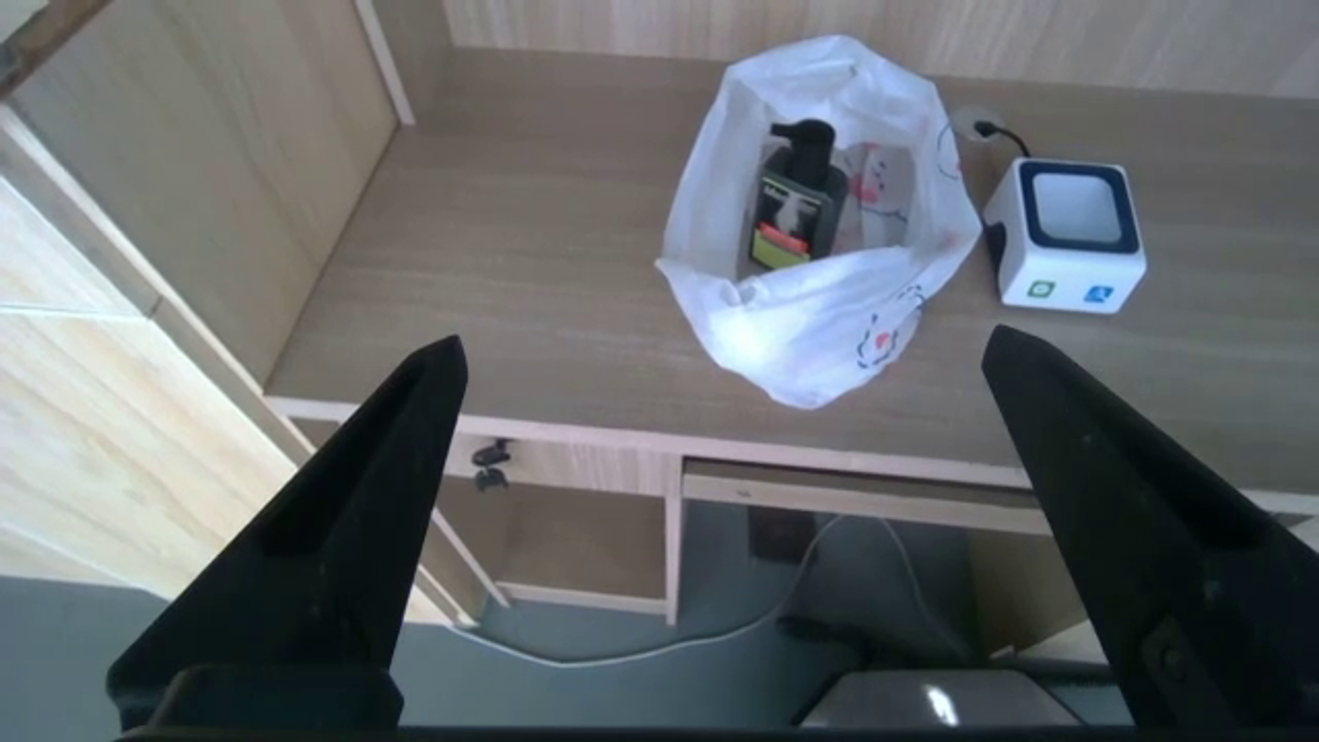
**Not the length, the width: how wide is the bag at 825,227?**
0.220 m

**Where along the depth axis is the bag at 825,227, counting from the camera?**
0.520 m

